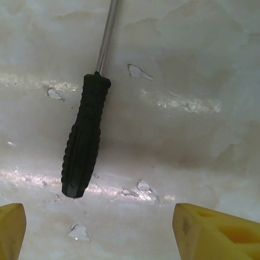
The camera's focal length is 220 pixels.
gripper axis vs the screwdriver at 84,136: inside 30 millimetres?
yes
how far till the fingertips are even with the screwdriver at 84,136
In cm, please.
4.2
